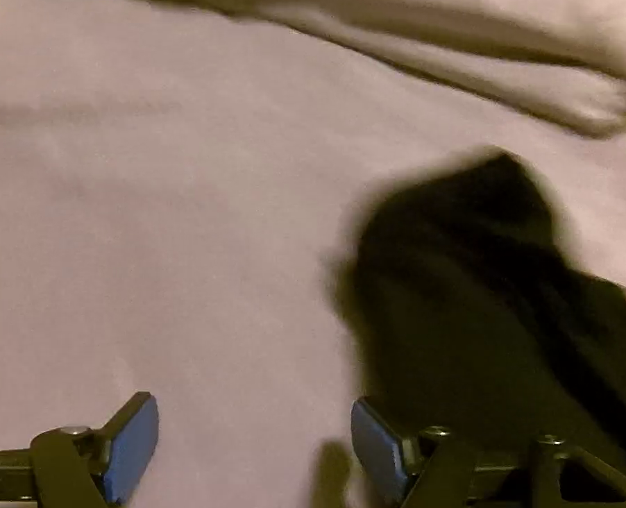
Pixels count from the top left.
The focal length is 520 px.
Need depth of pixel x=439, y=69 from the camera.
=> 424 millimeters
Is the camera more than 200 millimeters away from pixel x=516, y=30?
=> yep
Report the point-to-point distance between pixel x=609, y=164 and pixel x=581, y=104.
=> 70 millimeters
